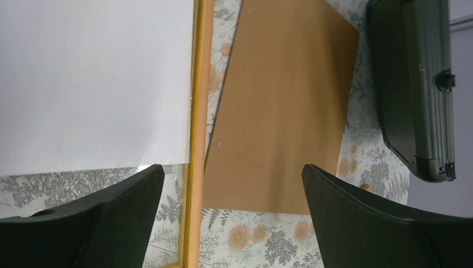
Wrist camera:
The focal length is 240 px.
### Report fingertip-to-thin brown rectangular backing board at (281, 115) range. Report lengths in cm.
Distance is 26.6 centimetres.

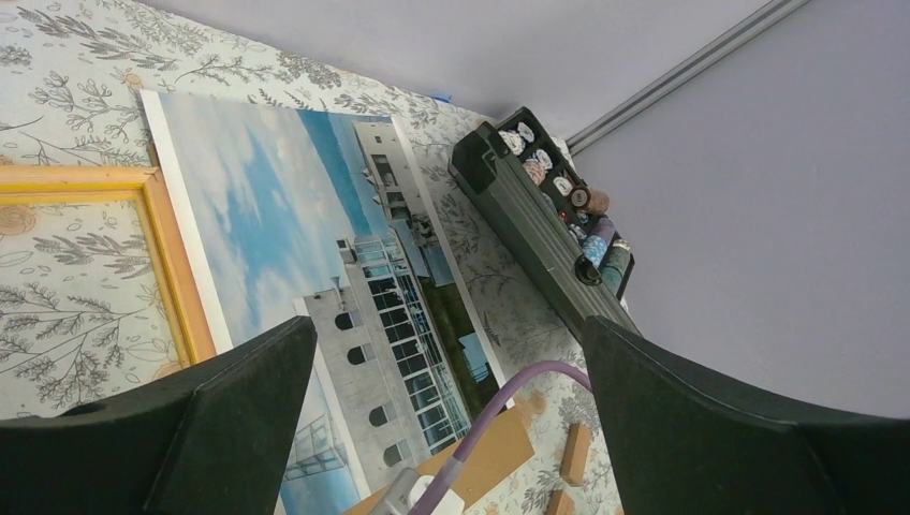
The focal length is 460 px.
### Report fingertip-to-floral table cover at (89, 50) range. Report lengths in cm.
Distance is 43.8 centimetres.

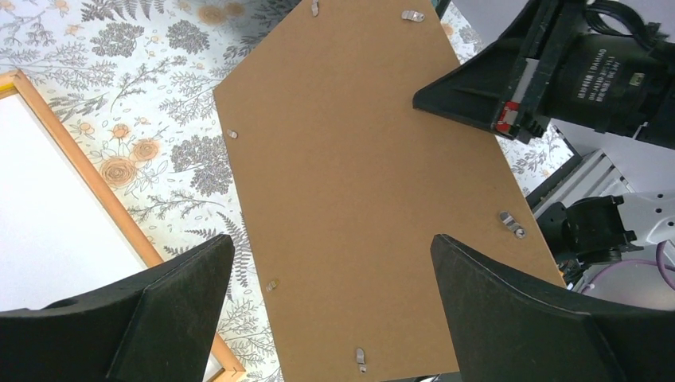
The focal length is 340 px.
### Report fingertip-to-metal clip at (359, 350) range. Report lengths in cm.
Distance is 22.4 centimetres.

